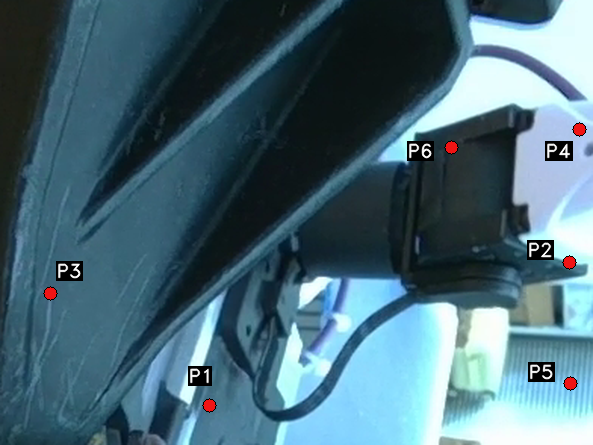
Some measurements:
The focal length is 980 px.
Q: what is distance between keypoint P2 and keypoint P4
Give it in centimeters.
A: 6.2 centimeters
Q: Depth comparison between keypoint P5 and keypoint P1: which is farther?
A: Keypoint P5
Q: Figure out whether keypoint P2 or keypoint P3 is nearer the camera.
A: Keypoint P3
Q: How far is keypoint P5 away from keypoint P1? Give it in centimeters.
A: 414.7 centimeters
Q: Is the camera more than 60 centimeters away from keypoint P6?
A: Nope
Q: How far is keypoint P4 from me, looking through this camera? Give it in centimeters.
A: 45.4 centimeters
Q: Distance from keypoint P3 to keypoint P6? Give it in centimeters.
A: 41.3 centimeters
